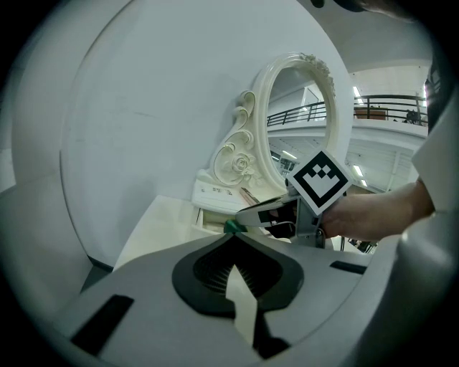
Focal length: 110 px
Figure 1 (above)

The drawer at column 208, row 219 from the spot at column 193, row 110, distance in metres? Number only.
0.330
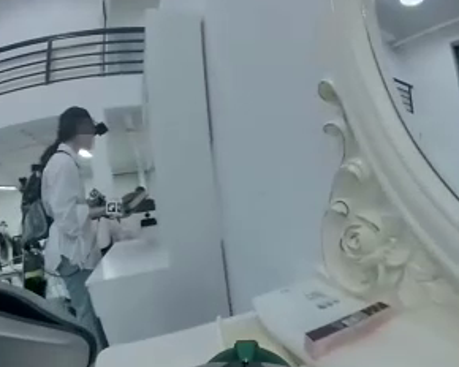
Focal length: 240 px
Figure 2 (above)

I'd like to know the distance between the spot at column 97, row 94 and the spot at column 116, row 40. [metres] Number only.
0.799
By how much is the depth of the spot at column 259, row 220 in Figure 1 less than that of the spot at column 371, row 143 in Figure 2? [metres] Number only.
0.088
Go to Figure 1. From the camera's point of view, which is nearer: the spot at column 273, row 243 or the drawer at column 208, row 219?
spot at column 273, row 243
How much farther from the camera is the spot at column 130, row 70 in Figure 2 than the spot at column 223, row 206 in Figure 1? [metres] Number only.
2.856
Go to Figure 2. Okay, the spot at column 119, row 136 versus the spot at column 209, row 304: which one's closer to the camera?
spot at column 209, row 304
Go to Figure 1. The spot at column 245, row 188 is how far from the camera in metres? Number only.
0.380
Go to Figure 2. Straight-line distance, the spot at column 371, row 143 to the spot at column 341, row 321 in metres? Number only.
0.212
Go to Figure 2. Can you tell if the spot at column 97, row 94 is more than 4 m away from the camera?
no
